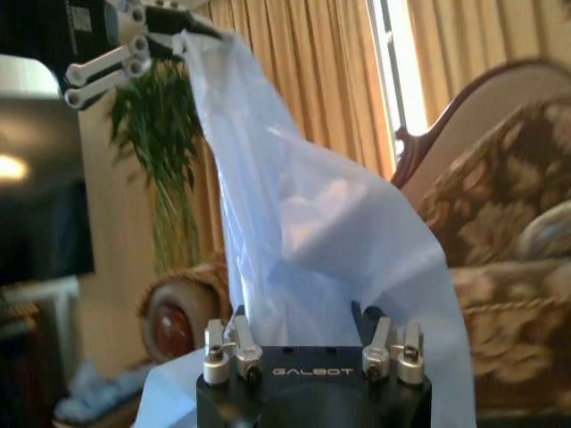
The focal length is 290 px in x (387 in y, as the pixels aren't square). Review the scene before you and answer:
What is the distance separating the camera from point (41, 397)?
1.83m

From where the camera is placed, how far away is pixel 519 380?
0.59 metres

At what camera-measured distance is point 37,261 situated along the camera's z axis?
1.85 meters

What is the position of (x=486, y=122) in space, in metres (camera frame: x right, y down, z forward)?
(0.989, -0.363, 1.440)

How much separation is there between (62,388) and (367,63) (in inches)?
109.99

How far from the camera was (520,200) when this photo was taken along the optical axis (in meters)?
1.14

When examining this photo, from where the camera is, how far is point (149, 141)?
1.90m

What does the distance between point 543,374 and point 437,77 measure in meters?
1.87

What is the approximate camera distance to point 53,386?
1946 millimetres

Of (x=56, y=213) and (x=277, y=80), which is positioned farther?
(x=277, y=80)

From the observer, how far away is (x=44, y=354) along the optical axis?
1.92 meters

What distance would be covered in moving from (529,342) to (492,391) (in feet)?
0.35

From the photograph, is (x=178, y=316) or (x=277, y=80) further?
(x=277, y=80)

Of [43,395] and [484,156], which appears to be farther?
[43,395]

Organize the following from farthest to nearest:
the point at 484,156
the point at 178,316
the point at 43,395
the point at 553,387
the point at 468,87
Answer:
the point at 43,395 > the point at 468,87 > the point at 484,156 > the point at 178,316 > the point at 553,387

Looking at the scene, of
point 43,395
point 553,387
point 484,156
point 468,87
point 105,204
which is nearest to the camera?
point 553,387

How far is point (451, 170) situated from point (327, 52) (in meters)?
1.37

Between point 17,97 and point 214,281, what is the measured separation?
6.229 ft

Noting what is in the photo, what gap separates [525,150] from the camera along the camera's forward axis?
3.859ft

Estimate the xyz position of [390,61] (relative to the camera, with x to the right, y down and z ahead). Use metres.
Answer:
(0.770, -0.902, 2.194)

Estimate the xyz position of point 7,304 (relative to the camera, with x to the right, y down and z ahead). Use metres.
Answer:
(-1.691, 0.385, 1.726)

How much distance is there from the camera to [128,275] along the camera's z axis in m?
2.46
